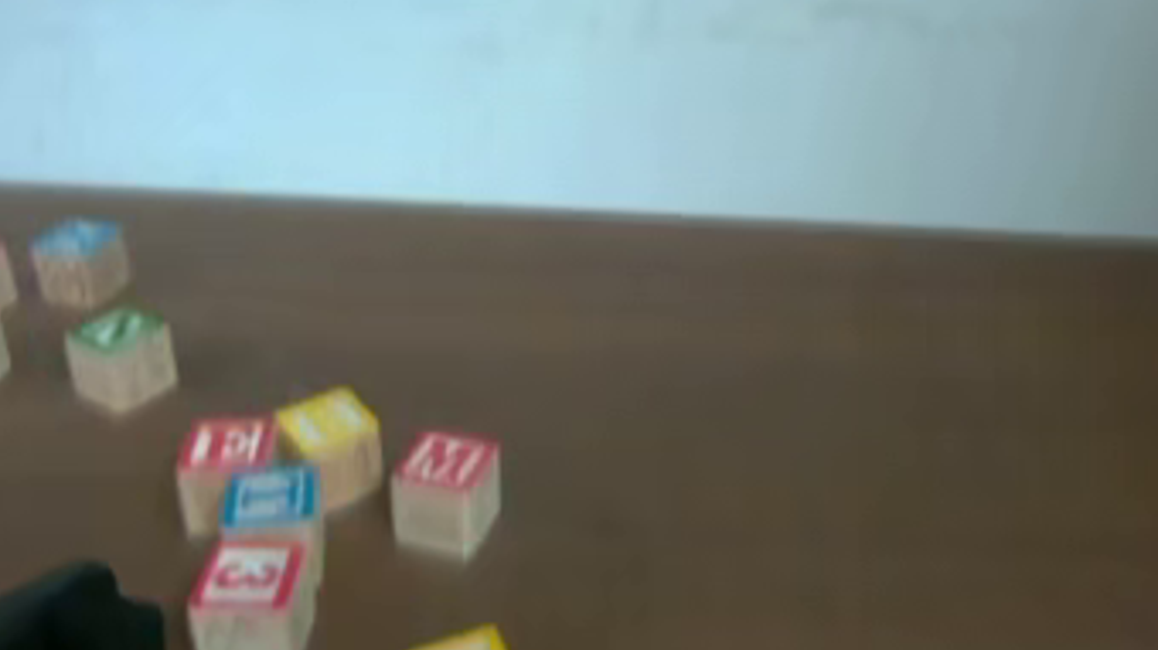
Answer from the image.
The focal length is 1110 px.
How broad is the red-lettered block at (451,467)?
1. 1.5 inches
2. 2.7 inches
1. 1.5 inches
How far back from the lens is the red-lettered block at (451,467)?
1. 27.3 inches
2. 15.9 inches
2. 15.9 inches
